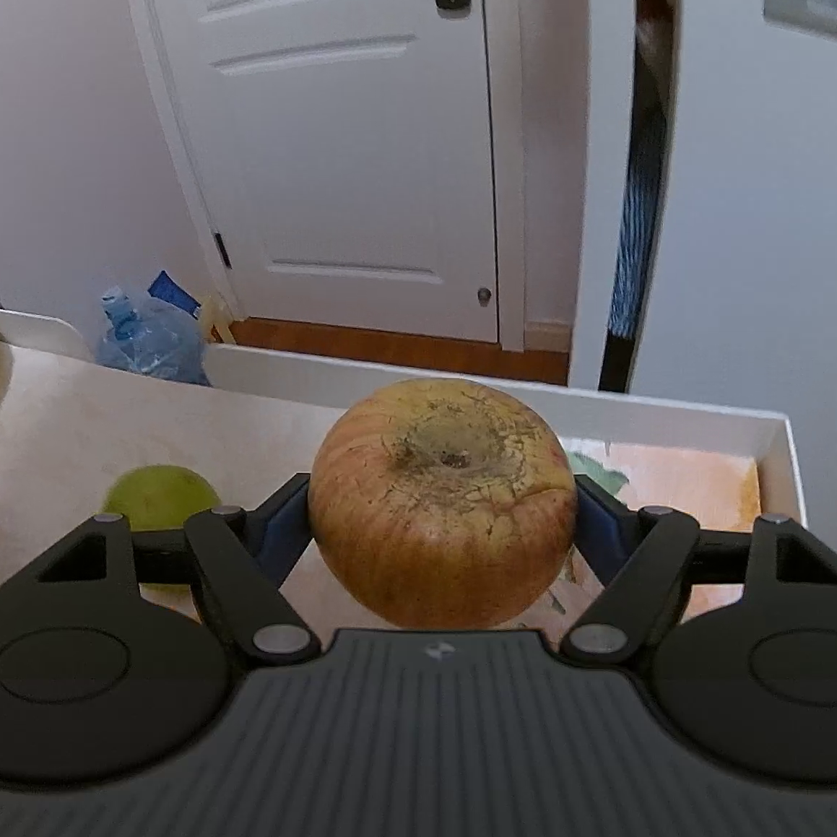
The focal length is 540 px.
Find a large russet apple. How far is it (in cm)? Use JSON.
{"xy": [440, 486], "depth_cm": 10.5}
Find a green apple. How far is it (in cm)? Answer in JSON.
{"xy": [155, 496], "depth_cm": 17.4}
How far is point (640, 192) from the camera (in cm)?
22.4
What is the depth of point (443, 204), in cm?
113.7
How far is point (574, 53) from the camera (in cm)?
83.9
